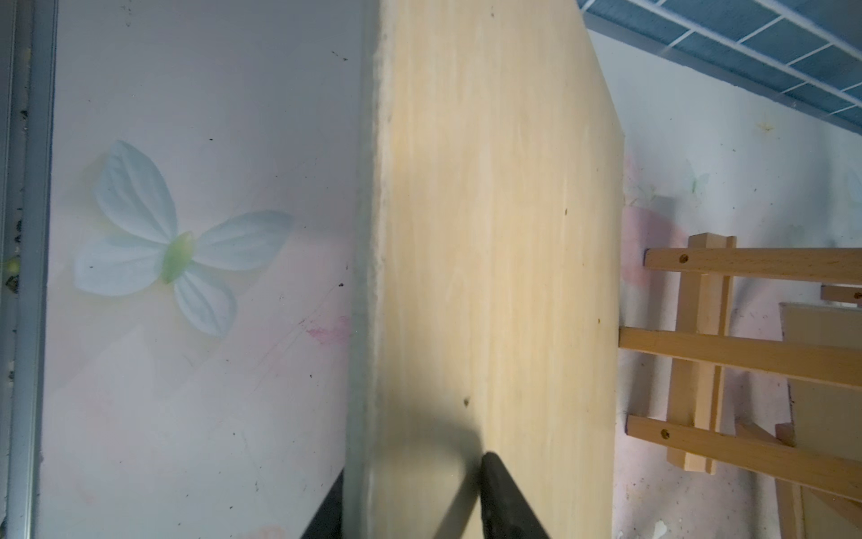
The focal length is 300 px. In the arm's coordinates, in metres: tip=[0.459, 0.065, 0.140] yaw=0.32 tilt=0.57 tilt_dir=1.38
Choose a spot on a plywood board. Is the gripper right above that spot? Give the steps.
Plywood board: at (483, 356)
Spot straight below the gripper: (421, 460)
Error right in the image ~ 0.017 m
Error up in the image ~ 0.030 m
Image right, in the arm's axes = (cos(yaw), sin(yaw)) = (cos(0.32), sin(0.32)) = (0.949, 0.315)
Image up, in the arm's axes = (-sin(yaw), cos(yaw)) = (-0.315, 0.949)
Move = error right * image right + error up * image up = 0.017 * (0.949, 0.315) + 0.030 * (-0.315, 0.949) = (0.007, 0.034) m
Target = tip + move = (0.459, 0.065) + (0.007, 0.034) = (0.466, 0.099) m
Length of the move = sqrt(0.007**2 + 0.034**2) = 0.035 m
Lined up (within 0.02 m)? 0.035 >= 0.02, so no
